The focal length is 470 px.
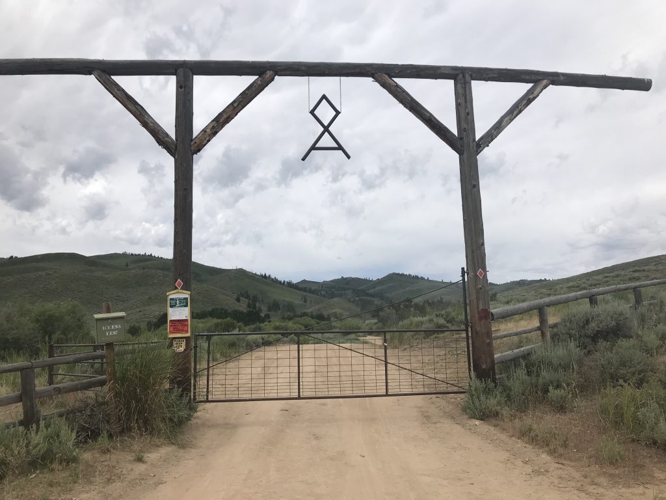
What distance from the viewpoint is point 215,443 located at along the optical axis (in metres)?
6.72

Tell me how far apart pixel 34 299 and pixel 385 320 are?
28981 mm

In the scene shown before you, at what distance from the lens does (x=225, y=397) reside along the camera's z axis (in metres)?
9.34

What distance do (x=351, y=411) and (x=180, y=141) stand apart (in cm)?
573

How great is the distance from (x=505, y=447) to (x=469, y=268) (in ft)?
11.5

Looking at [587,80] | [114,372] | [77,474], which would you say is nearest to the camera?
[77,474]

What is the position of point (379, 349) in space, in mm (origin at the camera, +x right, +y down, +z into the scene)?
(1604, 3444, 16172)

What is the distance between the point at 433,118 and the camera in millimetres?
9039

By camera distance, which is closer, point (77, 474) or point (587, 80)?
point (77, 474)

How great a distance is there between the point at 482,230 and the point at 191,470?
20.8ft

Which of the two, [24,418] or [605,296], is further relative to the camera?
[605,296]

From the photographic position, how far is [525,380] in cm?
791

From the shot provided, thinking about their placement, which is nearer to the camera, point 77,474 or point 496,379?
point 77,474

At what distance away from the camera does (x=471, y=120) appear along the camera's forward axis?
907 cm

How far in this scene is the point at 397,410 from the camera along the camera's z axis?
28.3 ft

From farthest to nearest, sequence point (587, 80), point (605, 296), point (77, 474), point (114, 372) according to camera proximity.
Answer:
point (605, 296), point (587, 80), point (114, 372), point (77, 474)

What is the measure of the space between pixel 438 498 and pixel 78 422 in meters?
4.63

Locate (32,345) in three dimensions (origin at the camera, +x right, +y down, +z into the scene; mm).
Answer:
(-9629, 3057, 15039)

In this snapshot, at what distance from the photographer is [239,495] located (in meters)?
4.73

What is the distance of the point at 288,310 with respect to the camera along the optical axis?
54344 millimetres

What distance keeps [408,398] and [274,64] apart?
702 cm

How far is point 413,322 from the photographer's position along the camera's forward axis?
19.5 metres

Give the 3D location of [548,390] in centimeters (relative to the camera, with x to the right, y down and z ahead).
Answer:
(357, 233, 777)
